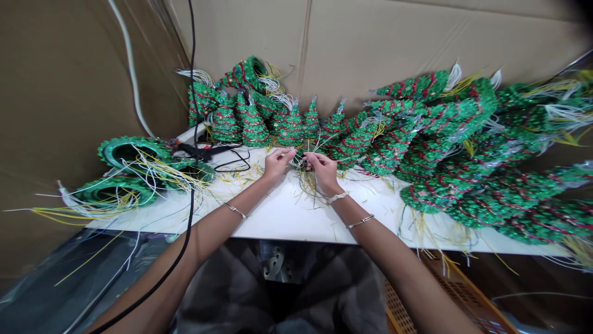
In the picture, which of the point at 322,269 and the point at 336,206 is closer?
the point at 336,206

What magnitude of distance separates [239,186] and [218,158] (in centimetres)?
16.1

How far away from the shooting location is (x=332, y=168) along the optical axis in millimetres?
345

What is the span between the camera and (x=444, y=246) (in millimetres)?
300

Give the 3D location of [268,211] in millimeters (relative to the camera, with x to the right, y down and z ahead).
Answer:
(-62, 133, 332)

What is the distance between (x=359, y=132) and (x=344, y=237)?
333 mm

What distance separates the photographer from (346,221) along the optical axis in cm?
30.7

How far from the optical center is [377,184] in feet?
1.419

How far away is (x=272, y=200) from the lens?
14.03 inches

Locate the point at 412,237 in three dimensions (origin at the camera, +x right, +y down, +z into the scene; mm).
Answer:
(254, 198, 313)

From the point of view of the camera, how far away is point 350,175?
0.452 m

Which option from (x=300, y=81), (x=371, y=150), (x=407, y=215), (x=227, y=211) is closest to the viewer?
(x=227, y=211)

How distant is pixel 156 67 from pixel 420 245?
80.7 centimetres

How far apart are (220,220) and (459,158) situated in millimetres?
698

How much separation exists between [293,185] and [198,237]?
0.244 m

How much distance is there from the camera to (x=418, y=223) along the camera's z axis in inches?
13.49

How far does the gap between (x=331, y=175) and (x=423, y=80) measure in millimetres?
470

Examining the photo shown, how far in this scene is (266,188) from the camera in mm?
331

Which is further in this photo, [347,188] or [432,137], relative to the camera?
[432,137]

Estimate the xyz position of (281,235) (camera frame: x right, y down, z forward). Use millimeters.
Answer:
(-28, 182, 295)

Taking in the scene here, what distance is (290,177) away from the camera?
0.428 meters

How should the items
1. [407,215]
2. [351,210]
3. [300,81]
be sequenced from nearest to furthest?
[351,210] → [407,215] → [300,81]

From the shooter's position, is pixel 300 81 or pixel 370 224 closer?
pixel 370 224
